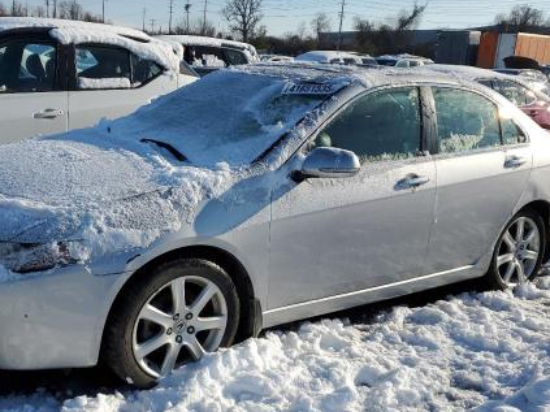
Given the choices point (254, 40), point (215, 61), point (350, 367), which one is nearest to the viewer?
point (350, 367)

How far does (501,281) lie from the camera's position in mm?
5270

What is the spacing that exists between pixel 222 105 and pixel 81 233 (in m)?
1.61

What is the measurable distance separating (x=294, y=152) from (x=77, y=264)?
1.39 metres

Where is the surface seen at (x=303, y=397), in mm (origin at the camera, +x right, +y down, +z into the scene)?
(139, 935, 3443)

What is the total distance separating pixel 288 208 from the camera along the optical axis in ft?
12.5

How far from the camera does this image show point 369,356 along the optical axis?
158 inches

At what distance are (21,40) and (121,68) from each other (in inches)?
37.8

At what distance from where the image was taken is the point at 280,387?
352 centimetres

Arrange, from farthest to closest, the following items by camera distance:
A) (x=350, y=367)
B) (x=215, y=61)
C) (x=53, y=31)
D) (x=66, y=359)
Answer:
(x=215, y=61) → (x=53, y=31) → (x=350, y=367) → (x=66, y=359)

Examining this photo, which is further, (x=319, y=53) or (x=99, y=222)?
(x=319, y=53)

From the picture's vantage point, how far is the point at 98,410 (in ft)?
10.4

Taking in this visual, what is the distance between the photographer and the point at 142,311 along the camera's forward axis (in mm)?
3334

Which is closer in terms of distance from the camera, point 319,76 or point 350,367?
point 350,367

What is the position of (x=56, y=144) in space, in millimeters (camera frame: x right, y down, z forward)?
(-1313, -368, 4194)

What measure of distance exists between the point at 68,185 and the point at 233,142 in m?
1.00

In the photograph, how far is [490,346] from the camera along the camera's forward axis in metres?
4.35

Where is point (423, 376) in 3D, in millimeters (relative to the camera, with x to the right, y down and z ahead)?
(801, 924, 3861)

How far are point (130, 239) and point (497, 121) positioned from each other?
302cm

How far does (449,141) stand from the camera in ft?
15.5

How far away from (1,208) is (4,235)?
0.19 meters

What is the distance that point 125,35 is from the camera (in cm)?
684

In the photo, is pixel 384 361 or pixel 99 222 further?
pixel 384 361
